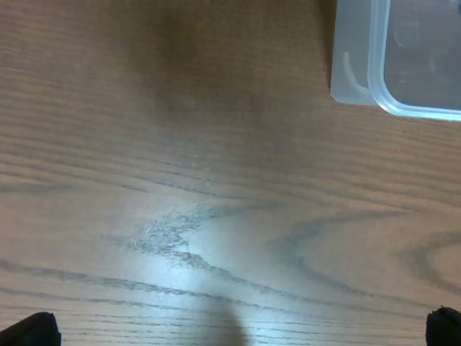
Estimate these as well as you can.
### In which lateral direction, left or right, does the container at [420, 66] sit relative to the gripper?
Right, judging by the image.

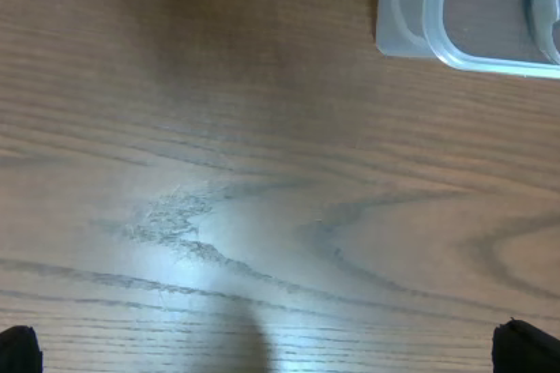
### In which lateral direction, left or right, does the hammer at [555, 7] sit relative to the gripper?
Right, judging by the image.

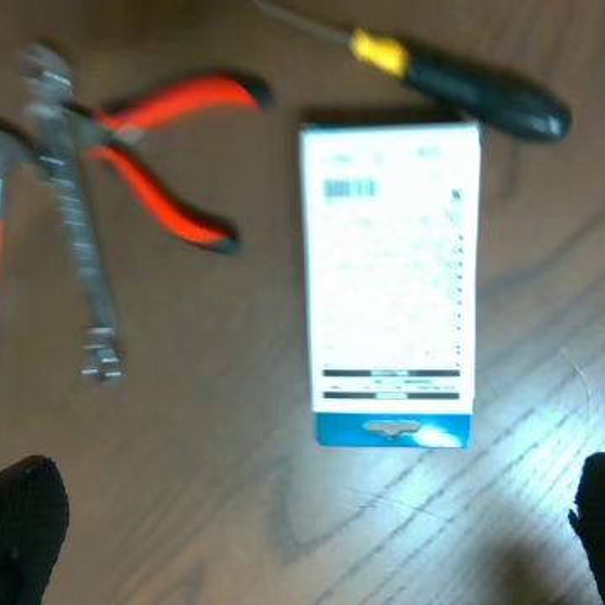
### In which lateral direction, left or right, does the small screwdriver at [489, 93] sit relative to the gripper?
Right, judging by the image.

